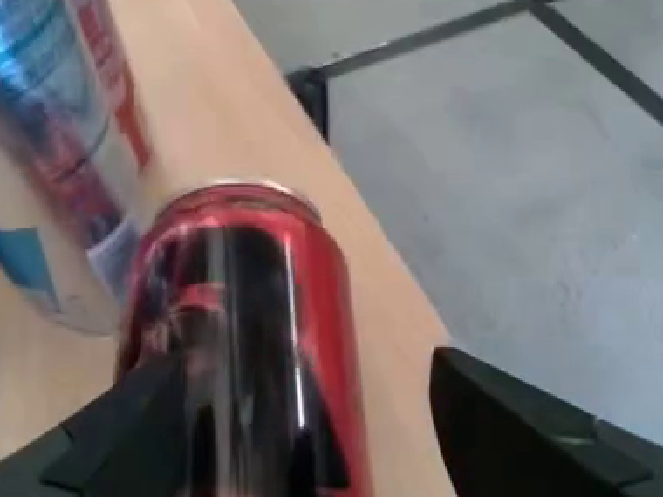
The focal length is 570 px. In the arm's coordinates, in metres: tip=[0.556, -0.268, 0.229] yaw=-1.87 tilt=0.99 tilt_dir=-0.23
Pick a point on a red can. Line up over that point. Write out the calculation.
Red can: at (253, 361)
Where the gripper would land: (309, 390)
Gap right in the picture ≈ -0.010 m
Gap up in the picture ≈ 0.005 m
Picture right, in the arm's axes = (cos(yaw), sin(yaw)) = (cos(-1.87), sin(-1.87)) = (-0.295, -0.956)
Picture up, in the arm's axes = (-sin(yaw), cos(yaw)) = (0.956, -0.295)
Move = gap right × picture right + gap up × picture up = -0.010 × (-0.295, -0.956) + 0.005 × (0.956, -0.295) = (0.008, 0.008) m
New position = tip + move = (0.556, -0.268) + (0.008, 0.008) = (0.564, -0.260) m
Distance to move = √(0.008² + 0.008²) = 0.011 m
Lined up before the move (within 0.02 m)? 0.011 < 0.02, so yes
